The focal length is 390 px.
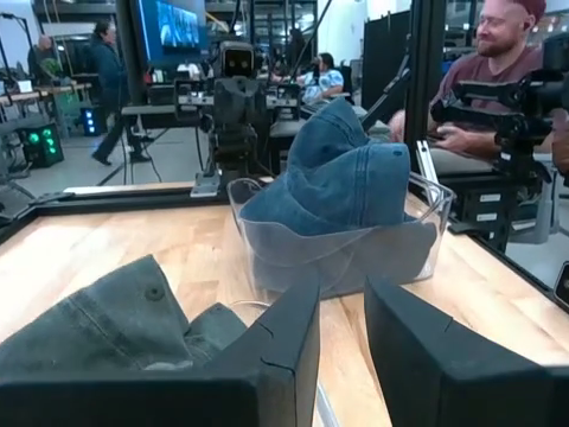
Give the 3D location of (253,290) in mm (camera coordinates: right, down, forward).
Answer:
(-38, 93, 470)

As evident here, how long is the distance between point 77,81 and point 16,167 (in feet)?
3.969

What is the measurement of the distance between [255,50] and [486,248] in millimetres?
448

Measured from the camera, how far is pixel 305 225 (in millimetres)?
432

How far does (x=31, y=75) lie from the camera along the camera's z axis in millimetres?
4372

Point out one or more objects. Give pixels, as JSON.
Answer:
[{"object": "person", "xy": [496, 67]}]

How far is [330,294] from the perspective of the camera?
17.53 inches

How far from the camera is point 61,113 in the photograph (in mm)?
4781

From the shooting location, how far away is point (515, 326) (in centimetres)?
37.9

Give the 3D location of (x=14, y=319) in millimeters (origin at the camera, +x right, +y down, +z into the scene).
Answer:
(-298, 118, 433)

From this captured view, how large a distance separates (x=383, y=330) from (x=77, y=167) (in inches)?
182.52

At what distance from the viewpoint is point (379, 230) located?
0.428m

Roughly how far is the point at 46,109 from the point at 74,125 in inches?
12.80

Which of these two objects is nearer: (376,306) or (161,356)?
(376,306)

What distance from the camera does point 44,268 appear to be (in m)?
0.542

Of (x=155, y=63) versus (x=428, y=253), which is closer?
(x=428, y=253)

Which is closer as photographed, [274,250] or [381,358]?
[381,358]

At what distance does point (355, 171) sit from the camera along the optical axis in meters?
0.424
